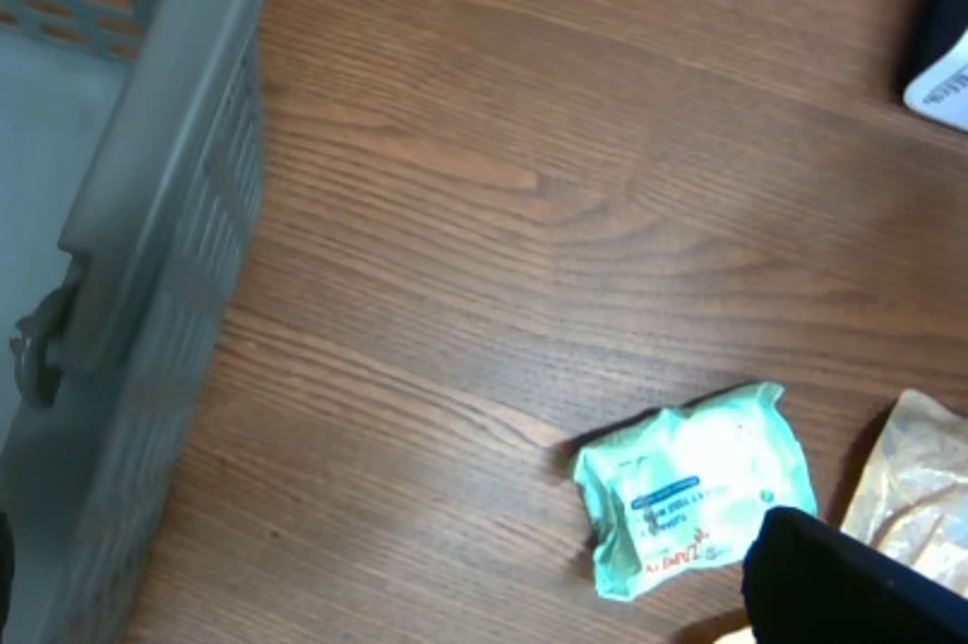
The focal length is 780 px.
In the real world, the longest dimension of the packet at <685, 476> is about 10.6 centimetres.
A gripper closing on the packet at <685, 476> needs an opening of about 7.5 centimetres.
